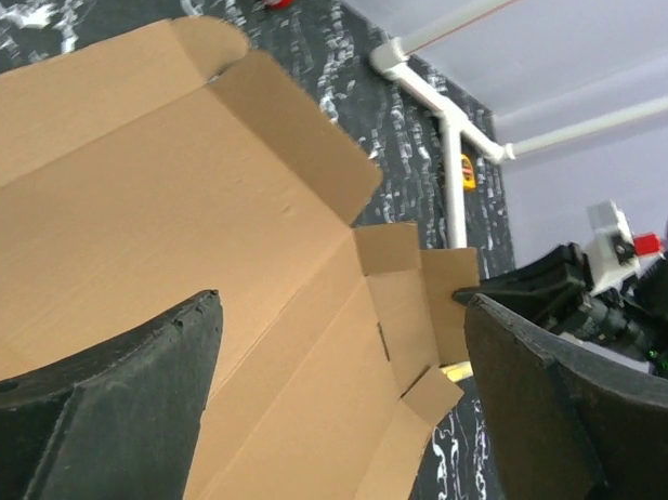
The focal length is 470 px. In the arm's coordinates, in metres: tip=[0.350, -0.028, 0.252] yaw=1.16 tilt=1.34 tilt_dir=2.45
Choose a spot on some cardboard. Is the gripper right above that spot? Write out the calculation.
Cardboard: pixel (129, 175)
Spot straight below the gripper: (57, 350)
Offset right in the image ≈ 0.024 m
Offset up in the image ≈ 0.129 m
Image right, in the arm's axes = (cos(yaw), sin(yaw)) = (cos(1.16), sin(1.16)) = (0.399, 0.917)
Image up, in the arm's axes = (-sin(yaw), cos(yaw)) = (-0.917, 0.399)
Move = offset right * image right + offset up * image up = 0.024 * (0.399, 0.917) + 0.129 * (-0.917, 0.399) = (-0.109, 0.073) m
Goal = tip + move = (0.350, -0.028) + (-0.109, 0.073) = (0.241, 0.045) m
Distance to move = sqrt((-0.109)^2 + 0.073^2) = 0.131 m
Lined up (within 0.02 m)? 0.131 >= 0.02, so no
